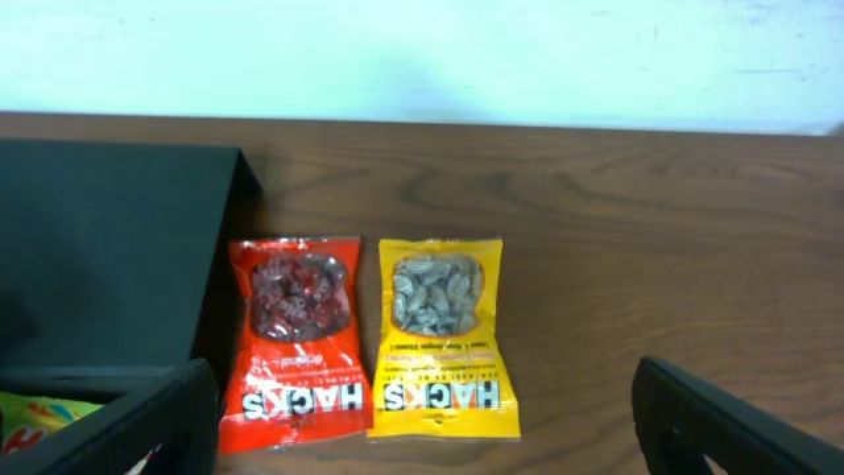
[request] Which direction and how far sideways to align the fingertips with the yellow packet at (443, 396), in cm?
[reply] Something like 1.9 centimetres right.
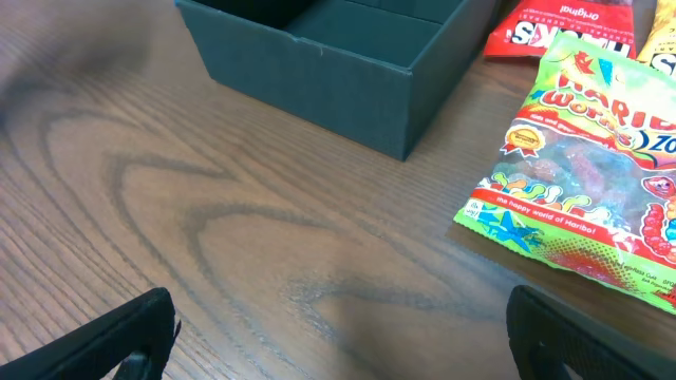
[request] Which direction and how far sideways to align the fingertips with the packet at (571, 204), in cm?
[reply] Something like 13.8 centimetres right.
